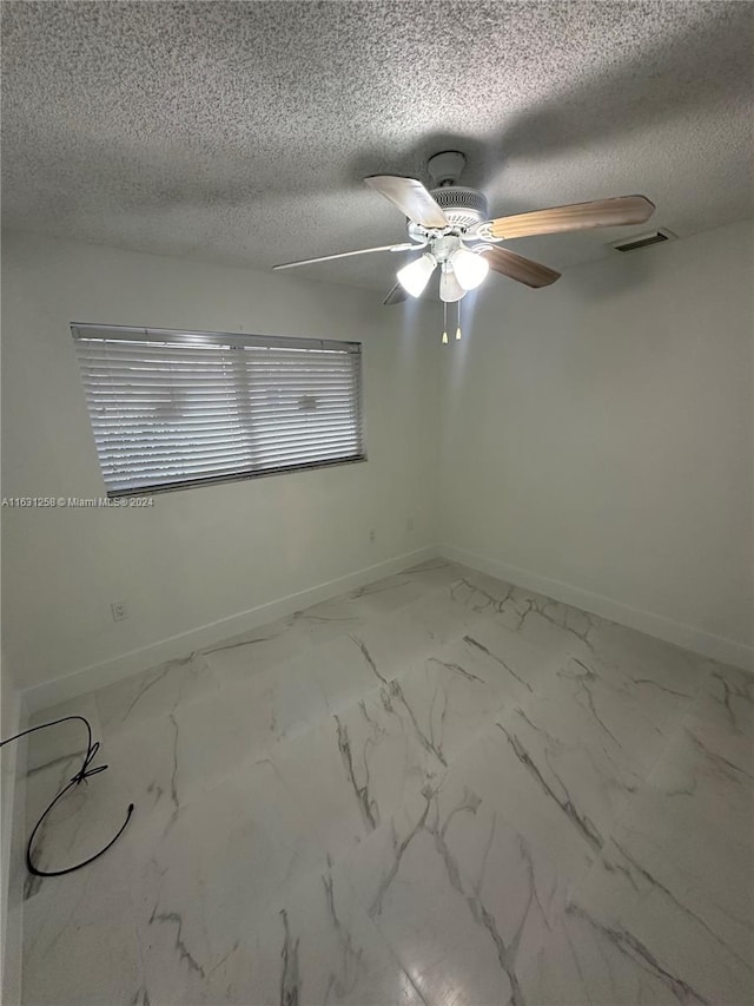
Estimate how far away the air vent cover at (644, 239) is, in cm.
202.3
